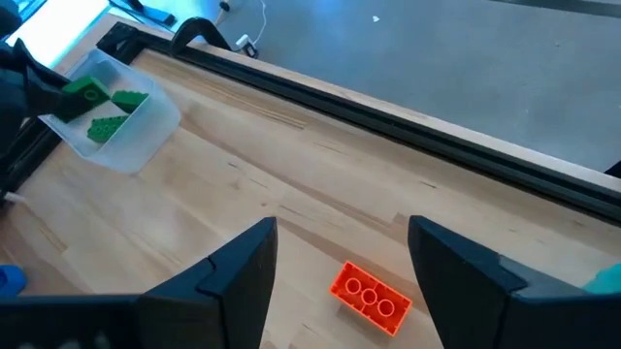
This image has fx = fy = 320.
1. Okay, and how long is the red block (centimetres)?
Approx. 6.6 centimeters.
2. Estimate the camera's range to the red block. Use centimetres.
Approx. 27.4 centimeters.
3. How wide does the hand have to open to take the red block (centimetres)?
Approx. 3.3 centimeters.
